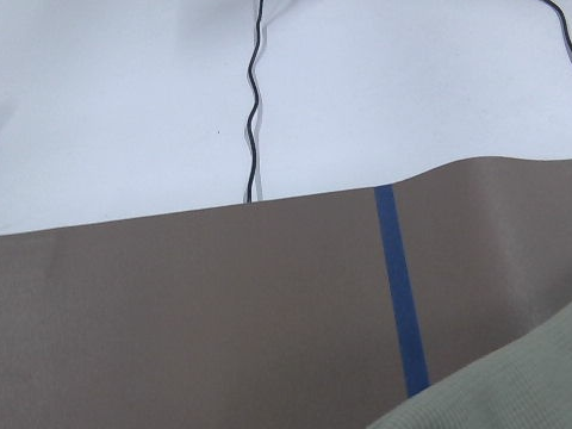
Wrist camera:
Estimate depth: the spot at pixel 113,302. Give it in cm.
=> 29.5 cm
Let me know the depth of the spot at pixel 543,310. Give it in cm.
=> 24.8 cm
Camera distance of the spot at pixel 185,281 (cm)?
=> 29.4 cm
